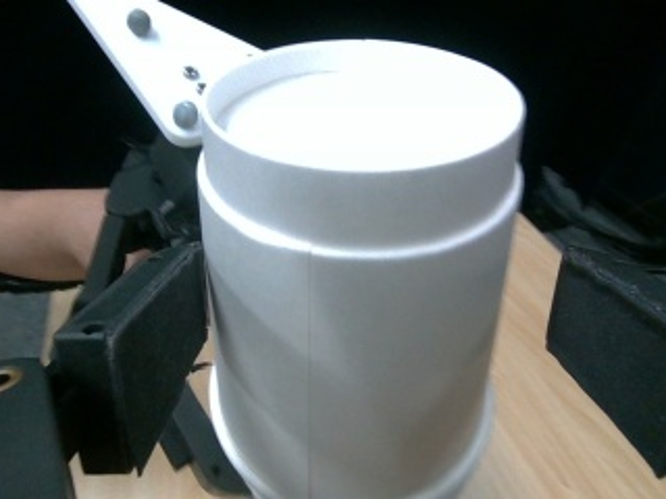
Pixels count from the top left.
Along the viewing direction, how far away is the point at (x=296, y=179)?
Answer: 7.9 cm, roughly.
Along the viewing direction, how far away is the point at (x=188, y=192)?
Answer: 16.6 cm, roughly.
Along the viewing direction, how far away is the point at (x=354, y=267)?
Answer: 8.3 cm, roughly.
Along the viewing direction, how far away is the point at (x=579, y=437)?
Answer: 39.5 cm, roughly.
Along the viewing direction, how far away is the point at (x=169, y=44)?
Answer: 14.5 cm, roughly.
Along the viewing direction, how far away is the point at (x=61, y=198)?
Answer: 26.9 cm, roughly.
